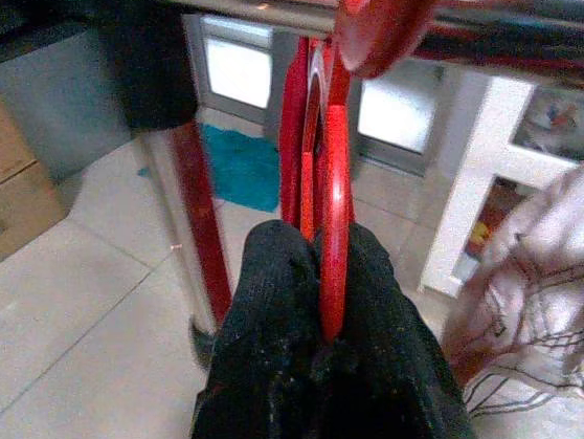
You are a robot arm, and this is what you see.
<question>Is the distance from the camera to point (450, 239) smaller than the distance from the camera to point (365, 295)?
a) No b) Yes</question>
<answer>a)</answer>
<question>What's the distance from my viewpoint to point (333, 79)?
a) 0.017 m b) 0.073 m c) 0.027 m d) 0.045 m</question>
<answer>b)</answer>
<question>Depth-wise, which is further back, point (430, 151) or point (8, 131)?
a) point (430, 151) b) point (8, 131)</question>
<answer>a)</answer>
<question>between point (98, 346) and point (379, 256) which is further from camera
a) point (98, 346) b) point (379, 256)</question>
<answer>a)</answer>
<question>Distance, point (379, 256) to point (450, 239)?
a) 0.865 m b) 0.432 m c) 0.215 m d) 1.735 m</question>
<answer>a)</answer>
